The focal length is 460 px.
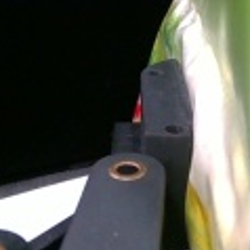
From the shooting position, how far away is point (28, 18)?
101.3cm

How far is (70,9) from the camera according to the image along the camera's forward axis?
1.04 m

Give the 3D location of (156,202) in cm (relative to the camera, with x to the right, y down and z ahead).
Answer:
(0.5, 1.1, 6.9)

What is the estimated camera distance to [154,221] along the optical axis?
6.5 centimetres

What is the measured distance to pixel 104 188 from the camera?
72mm

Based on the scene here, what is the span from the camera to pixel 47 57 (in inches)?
42.38

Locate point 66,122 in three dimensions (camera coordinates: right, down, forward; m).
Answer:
(-0.148, -0.007, 1.178)

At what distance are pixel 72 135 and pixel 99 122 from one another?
0.08m

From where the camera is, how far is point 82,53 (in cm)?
110.7

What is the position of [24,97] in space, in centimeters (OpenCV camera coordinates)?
(-23.9, -6.7, 110.1)

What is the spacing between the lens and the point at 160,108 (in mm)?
91

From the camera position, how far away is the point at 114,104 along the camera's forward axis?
1207 mm

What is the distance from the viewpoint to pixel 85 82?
45.18 inches
